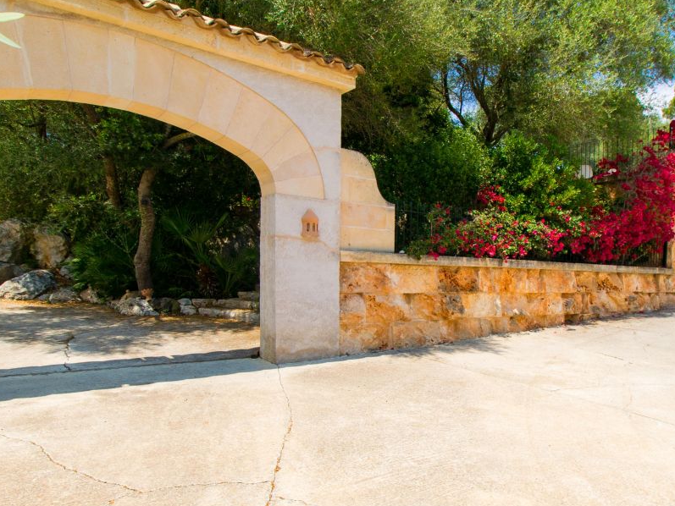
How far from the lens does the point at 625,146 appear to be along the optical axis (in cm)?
997

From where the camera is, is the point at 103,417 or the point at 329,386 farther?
the point at 329,386

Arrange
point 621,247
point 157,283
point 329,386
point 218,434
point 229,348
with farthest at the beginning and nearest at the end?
point 157,283 → point 621,247 → point 229,348 → point 329,386 → point 218,434

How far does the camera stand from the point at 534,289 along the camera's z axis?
7.26 metres

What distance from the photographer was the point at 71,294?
11415mm

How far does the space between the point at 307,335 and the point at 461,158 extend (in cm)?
361

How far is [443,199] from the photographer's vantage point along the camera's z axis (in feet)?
25.0

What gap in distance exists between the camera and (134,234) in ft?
37.0

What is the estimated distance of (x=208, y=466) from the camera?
303cm

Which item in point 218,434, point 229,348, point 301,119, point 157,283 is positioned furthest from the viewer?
point 157,283

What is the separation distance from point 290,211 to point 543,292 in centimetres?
395

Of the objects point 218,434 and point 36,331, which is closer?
point 218,434

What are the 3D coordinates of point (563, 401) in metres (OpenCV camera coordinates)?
(1.87, 1.23, 4.18)

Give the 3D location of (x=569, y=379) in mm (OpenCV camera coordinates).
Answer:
(2216, 1208, 4828)

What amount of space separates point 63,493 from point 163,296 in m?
8.18

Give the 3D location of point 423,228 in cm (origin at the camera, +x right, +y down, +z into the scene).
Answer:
(112, -30, 682)

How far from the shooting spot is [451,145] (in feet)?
25.4

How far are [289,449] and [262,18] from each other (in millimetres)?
6597

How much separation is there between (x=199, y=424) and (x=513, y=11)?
300 inches

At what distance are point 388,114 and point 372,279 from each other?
10.7ft

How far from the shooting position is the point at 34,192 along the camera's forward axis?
12674 millimetres

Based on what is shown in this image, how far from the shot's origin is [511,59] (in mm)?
8448

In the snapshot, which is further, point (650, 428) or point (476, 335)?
point (476, 335)
